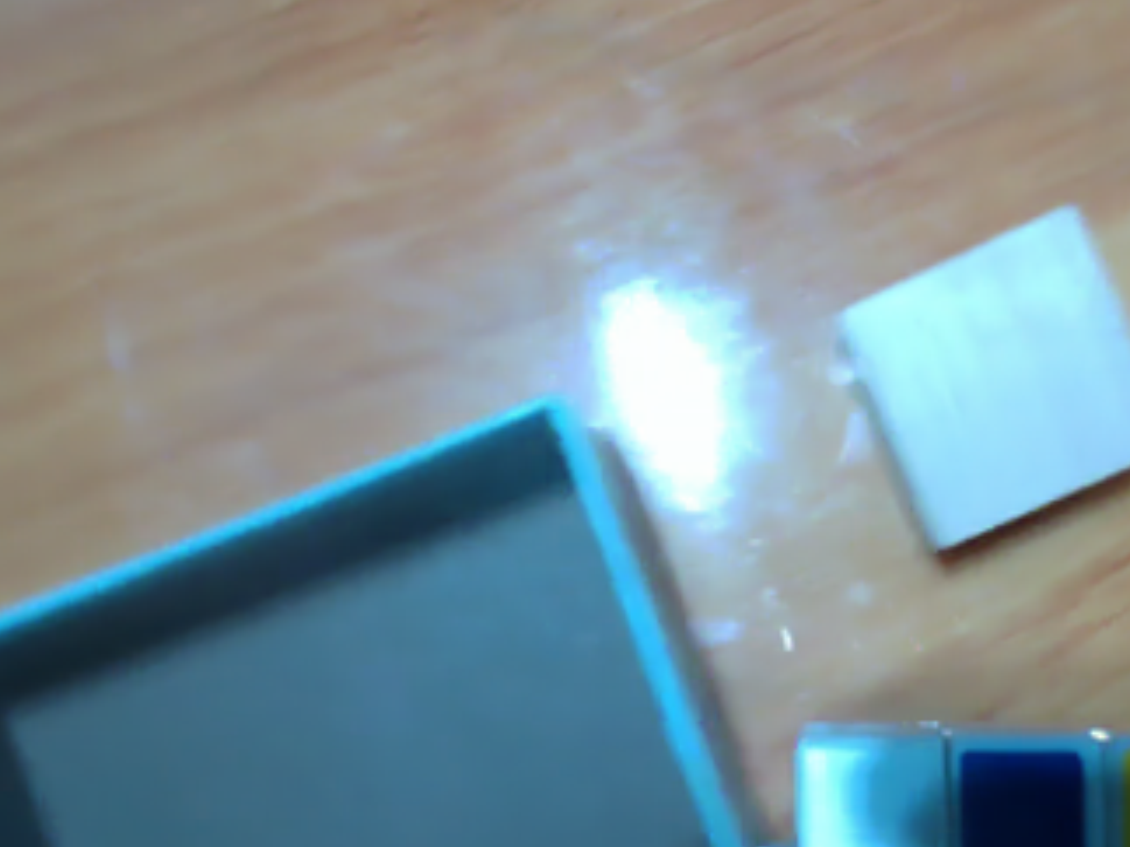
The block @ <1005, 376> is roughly 5.0 centimeters across.
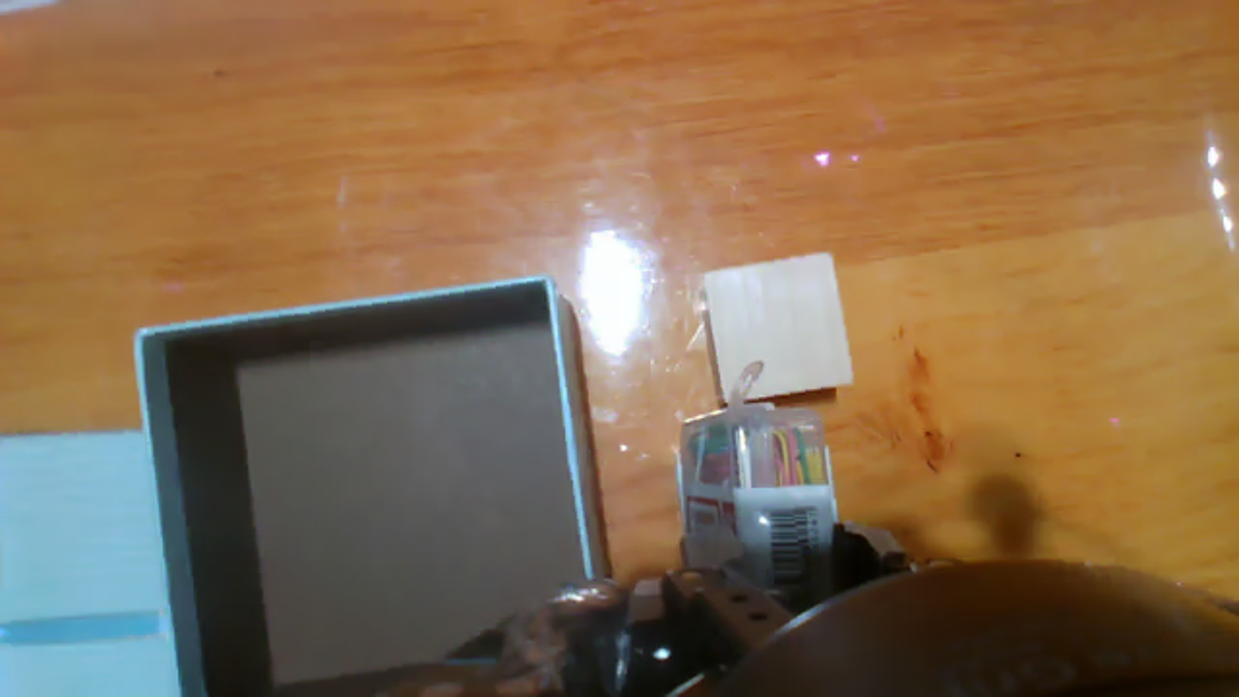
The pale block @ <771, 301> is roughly 4.9 centimeters across.
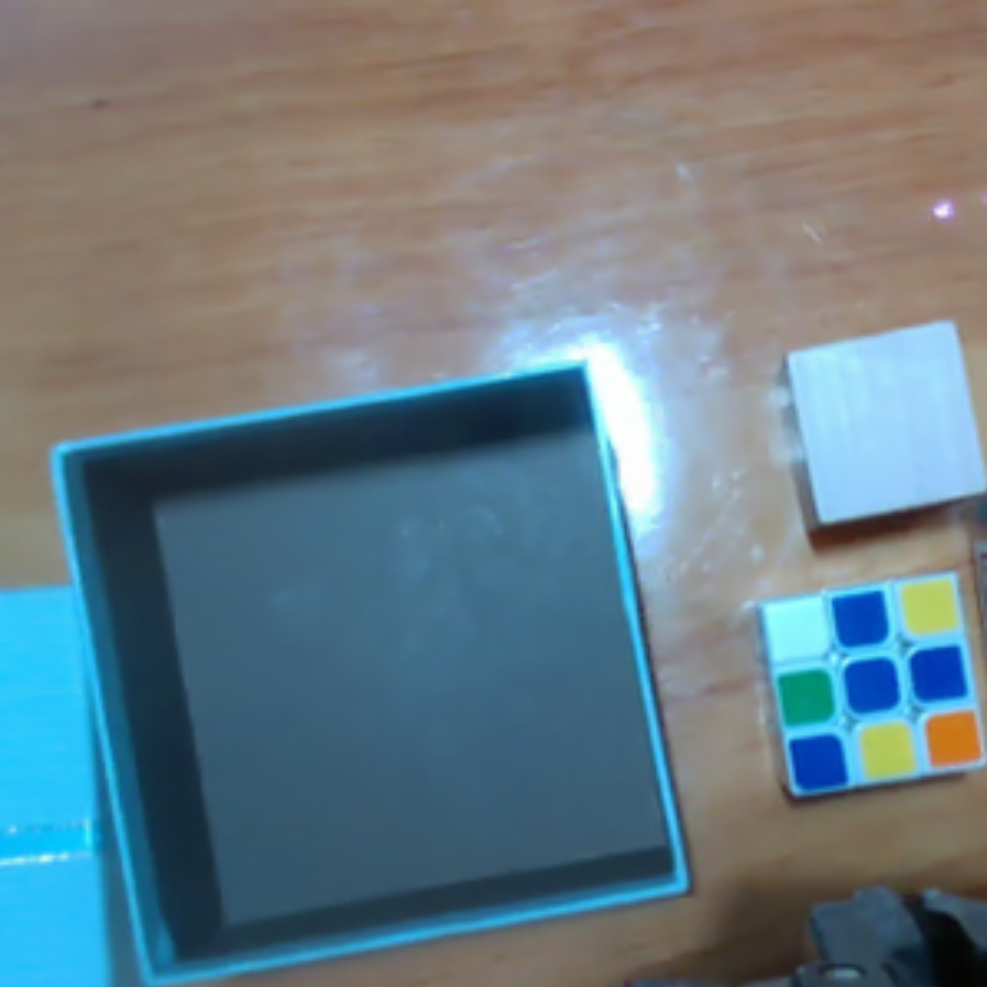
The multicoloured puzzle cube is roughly 5.5 centimeters across.
